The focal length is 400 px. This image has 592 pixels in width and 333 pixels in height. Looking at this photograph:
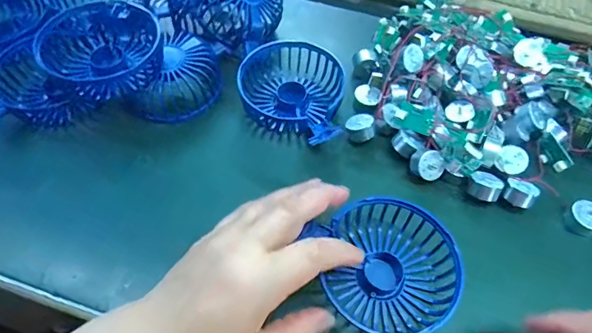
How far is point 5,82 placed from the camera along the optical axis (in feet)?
1.099

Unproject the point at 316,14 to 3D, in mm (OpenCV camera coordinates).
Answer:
(21, -161, 422)

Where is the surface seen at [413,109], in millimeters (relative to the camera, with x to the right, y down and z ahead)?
(93, -46, 317)

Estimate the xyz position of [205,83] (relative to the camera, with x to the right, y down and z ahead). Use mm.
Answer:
(-80, -73, 352)

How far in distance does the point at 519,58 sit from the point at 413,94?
105 millimetres

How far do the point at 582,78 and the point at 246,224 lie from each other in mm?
286

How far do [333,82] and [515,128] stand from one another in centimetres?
15.6

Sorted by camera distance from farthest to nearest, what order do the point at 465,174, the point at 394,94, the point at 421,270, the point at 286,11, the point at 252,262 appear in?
the point at 286,11, the point at 394,94, the point at 465,174, the point at 421,270, the point at 252,262

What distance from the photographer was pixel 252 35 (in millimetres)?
365

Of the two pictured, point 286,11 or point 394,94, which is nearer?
point 394,94

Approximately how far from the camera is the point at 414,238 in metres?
0.287

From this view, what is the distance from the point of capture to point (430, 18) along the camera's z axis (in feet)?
1.183

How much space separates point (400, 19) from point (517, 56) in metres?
0.115

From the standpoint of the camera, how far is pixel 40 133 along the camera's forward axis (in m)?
0.336

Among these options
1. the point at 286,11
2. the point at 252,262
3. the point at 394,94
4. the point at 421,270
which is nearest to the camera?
the point at 252,262

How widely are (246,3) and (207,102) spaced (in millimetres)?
97

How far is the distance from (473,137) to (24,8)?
440 millimetres

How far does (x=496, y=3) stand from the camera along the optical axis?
0.407 metres

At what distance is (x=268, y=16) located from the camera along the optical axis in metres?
0.377

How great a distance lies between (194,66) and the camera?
345mm

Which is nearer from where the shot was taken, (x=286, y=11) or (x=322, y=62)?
(x=322, y=62)

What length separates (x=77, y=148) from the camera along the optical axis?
1.167 feet

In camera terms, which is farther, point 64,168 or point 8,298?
point 8,298
